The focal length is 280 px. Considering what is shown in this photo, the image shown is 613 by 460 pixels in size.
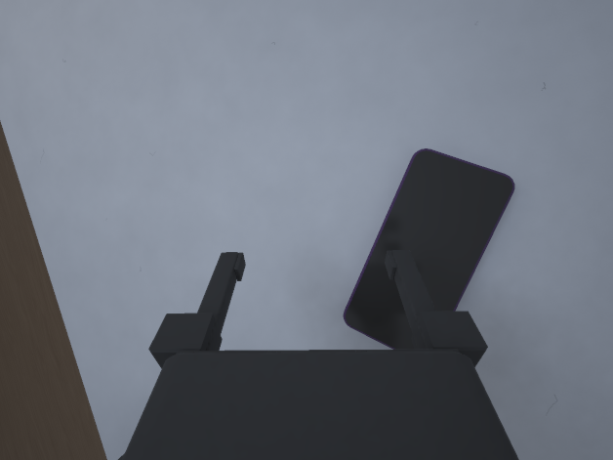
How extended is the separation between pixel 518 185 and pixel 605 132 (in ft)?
0.199

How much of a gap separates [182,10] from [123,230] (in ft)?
0.740

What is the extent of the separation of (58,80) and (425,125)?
1.280ft

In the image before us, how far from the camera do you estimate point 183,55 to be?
26.8 centimetres

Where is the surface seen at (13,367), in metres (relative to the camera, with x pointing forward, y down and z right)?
(1.218, 0.604, -1.286)

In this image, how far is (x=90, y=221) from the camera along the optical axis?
301mm

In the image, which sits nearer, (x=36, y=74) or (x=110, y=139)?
(x=110, y=139)

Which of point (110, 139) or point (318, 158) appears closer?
point (318, 158)

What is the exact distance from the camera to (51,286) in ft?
3.777

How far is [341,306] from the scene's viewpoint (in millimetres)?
233

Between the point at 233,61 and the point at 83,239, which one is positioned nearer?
the point at 233,61

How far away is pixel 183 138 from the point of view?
0.885 ft

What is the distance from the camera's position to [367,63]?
22.4 cm

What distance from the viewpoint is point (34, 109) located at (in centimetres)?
31.9

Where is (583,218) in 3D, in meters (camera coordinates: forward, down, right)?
(0.189, -0.008, 0.191)

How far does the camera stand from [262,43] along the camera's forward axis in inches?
9.73

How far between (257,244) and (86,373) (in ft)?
0.828

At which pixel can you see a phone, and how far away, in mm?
(438, 236), 205 mm
